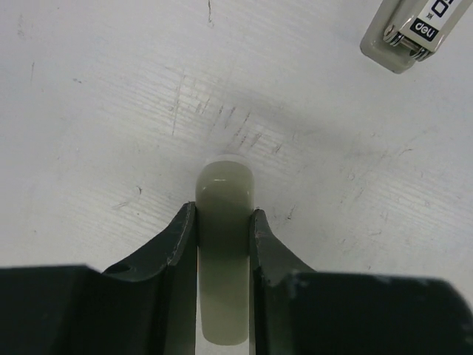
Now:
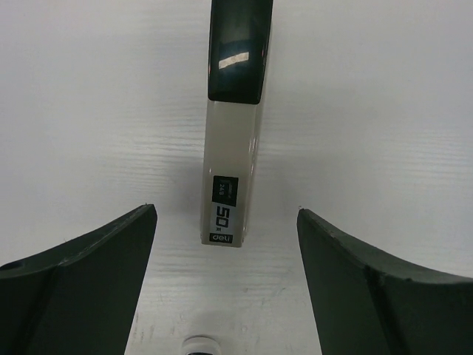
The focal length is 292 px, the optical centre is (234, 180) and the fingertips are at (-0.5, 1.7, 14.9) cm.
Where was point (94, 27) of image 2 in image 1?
out of view
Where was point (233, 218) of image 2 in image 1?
[454, 7]
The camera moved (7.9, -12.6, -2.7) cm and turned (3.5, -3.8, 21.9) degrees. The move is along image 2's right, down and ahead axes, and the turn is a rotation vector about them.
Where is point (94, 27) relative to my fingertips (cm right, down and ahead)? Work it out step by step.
Match in image 1: out of view, so can't triangulate
Estimated depth ≈ 18.3 cm
Right of the camera ≈ -8.9 cm
Down from the camera ≈ -9.7 cm
From the fingertips = (right, down, depth) − fingertips = (-8.9, -9.7, 18.3) − (-0.5, 1.7, 14.9) = (-8.4, -11.4, 3.4) cm
Is that point where the fingertips would close? no
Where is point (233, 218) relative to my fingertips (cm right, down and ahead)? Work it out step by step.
Match in image 1: (454, 7)
Lens distortion: small
Without the rotation = (454, 7) rotated by (-3.5, 3.8, -21.9) degrees = (396, -49)
Disparity in y = -49 − 218 = -267 px
Pixels from centre = -49 − 180 = -229 px
Depth = (focal length × move down − pixels from centre × move ahead) / disparity = (292 × (-12.6) − (-229) × (-2.7)) / (-267) = (-3679.2 − 618.3) / (-267) = -4297.5 / (-267) = 16.1 cm
Right of the camera = (x − centre x) × depth / focal length = (233 − 234) × 16.1 / 292 = -0.1 cm
Down from the camera = (y − centre y) × depth / focal length = (218 − 180) × 16.1 / 292 = 2.1 cm
From the fingertips = (right, down, depth) − fingertips = (-0.1, 2.1, 16.1) − (-0.5, 1.7, 14.9) = (0.4, 0.4, 1.2) cm
Is that point where the fingertips would close? maybe
